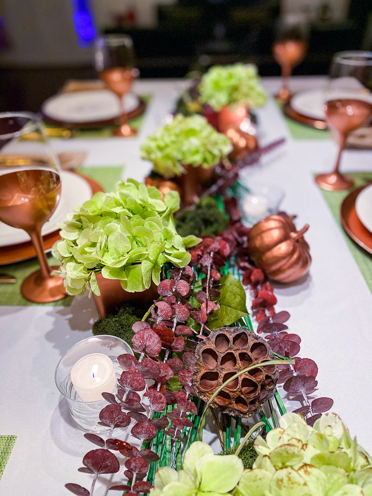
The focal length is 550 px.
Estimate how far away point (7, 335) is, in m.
0.957
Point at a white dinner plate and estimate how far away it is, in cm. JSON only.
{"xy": [87, 105], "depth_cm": 162.7}
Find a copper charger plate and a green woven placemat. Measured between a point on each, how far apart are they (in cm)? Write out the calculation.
Copper charger plate: pixel (97, 123), depth ≈ 152.6 cm
Green woven placemat: pixel (107, 128), depth ≈ 153.6 cm
Difference across the image ≈ 3.2 cm
Depth difference = 153.6 - 152.6 = 1.0 cm
Total distance = √(difference across the image² + depth difference²) = √(3.2² + 1.0²) = 3.4 cm
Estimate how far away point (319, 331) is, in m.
0.941
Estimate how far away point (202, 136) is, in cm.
112.5
